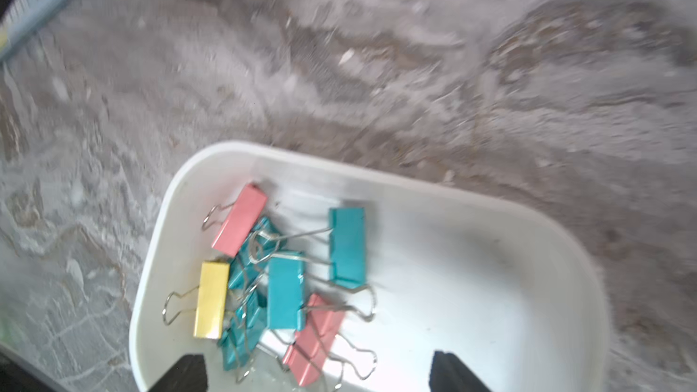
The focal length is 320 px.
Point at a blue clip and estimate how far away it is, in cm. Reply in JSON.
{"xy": [287, 262], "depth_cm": 22.3}
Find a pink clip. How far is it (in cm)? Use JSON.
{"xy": [309, 351], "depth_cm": 21.7}
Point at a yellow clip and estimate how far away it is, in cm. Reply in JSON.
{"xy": [214, 271], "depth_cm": 23.3}
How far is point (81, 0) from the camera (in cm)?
34.9
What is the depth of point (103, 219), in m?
0.30
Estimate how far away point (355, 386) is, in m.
0.22
